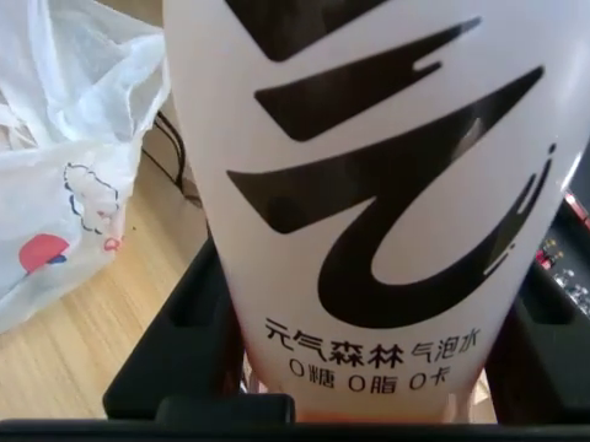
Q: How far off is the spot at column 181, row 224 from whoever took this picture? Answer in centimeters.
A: 42.1 centimeters
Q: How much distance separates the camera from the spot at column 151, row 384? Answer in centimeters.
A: 6.8 centimeters
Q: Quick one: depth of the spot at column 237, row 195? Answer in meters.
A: 0.061 meters
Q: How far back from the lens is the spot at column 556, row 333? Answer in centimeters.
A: 7.2 centimeters
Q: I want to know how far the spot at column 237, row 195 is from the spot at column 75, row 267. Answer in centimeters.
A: 21.1 centimeters
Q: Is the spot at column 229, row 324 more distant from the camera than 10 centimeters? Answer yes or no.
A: no
